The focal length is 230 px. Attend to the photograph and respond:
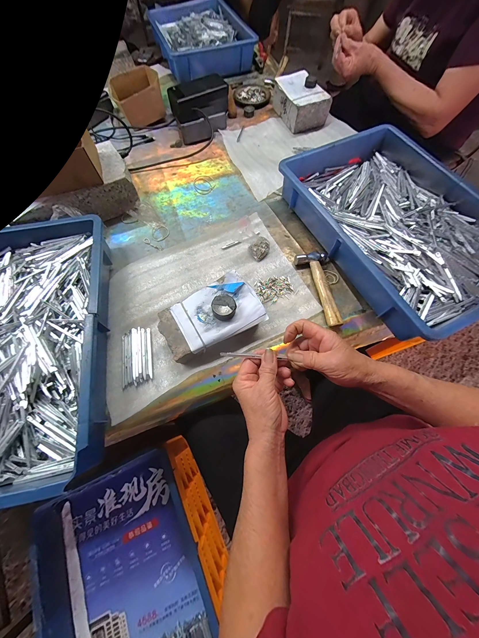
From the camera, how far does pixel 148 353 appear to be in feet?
1.259

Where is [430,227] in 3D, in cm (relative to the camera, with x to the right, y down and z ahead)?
(34.9, -17.2, 43.2)

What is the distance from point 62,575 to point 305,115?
116.6 cm

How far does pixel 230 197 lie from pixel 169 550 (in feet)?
2.594

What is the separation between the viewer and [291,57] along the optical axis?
1.657 meters

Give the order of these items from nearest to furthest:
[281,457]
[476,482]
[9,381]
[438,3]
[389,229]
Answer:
[476,482]
[281,457]
[9,381]
[389,229]
[438,3]

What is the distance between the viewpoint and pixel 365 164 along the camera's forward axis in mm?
537

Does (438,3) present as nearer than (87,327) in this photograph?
No

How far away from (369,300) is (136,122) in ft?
2.442

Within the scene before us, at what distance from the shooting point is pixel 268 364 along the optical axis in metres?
0.300

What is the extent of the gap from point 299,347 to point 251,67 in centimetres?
94.3

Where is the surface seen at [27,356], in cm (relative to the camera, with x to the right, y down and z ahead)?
(-31.8, 5.4, 32.6)

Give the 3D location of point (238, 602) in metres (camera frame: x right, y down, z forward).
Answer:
(-0.003, 0.263, 0.221)

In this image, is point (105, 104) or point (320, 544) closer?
point (320, 544)

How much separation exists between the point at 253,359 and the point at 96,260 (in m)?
0.311

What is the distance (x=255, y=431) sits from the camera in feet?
0.899

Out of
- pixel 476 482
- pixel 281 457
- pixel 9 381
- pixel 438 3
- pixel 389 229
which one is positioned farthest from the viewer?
pixel 438 3

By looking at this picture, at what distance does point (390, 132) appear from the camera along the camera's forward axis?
49.2cm

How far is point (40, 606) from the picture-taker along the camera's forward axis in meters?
0.401

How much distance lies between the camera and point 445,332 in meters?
0.331

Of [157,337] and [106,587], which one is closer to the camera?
[157,337]

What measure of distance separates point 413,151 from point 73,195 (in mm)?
692

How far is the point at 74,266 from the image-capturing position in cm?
39.2
